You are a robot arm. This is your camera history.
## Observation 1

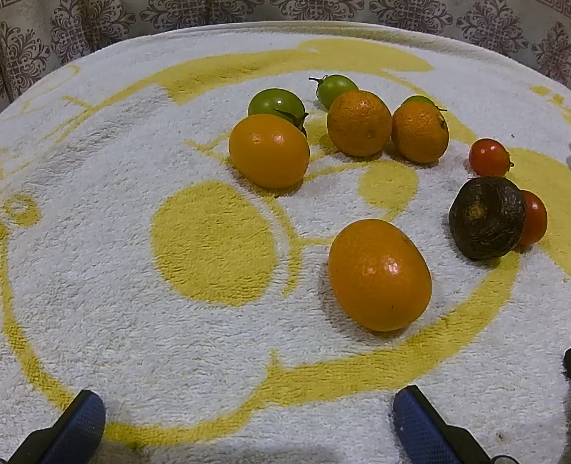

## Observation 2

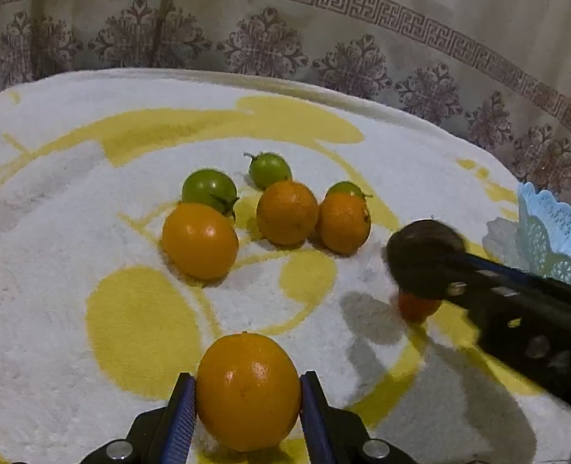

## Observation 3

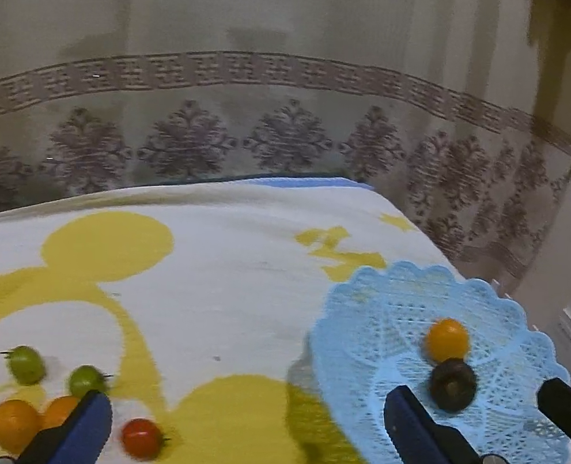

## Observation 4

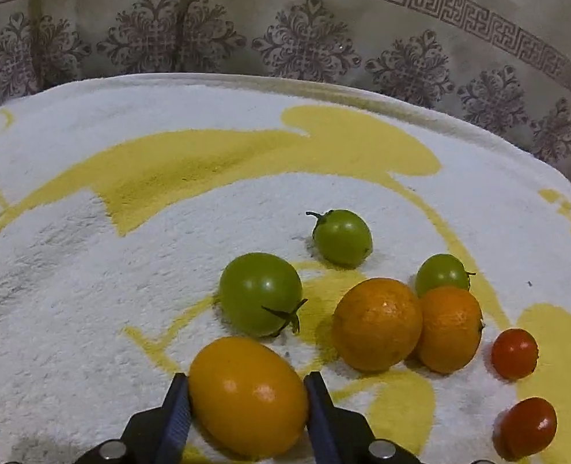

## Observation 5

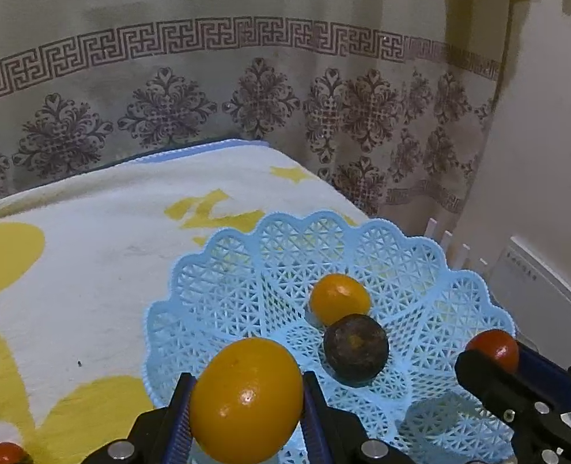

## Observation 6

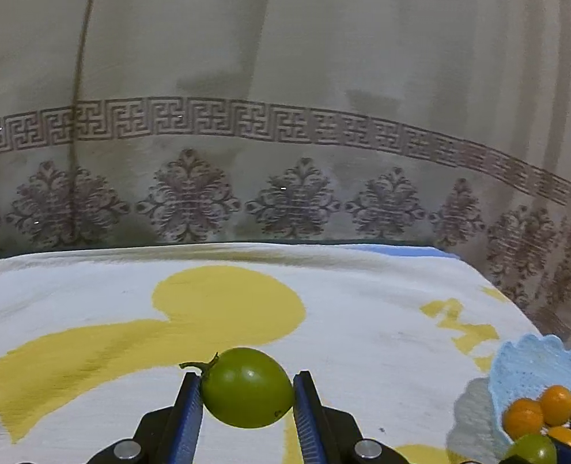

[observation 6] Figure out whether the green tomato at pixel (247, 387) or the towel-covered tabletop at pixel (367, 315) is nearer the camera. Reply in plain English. The green tomato.
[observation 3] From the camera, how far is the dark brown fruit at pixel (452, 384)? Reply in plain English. About 22.5 cm.
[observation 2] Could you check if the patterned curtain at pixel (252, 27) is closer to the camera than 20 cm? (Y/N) N
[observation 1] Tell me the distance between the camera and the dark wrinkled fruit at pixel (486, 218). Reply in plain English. 14.2 cm from the camera.
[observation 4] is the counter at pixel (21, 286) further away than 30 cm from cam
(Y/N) N
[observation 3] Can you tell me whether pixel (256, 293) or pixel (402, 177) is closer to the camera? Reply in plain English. That's pixel (256, 293).
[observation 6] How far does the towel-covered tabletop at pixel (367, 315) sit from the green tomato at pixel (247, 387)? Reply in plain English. approx 27.4 cm
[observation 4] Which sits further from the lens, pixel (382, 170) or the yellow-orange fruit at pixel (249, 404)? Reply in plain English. The more distant is pixel (382, 170).
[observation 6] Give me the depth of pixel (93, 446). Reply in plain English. Estimated at 17.6 cm.
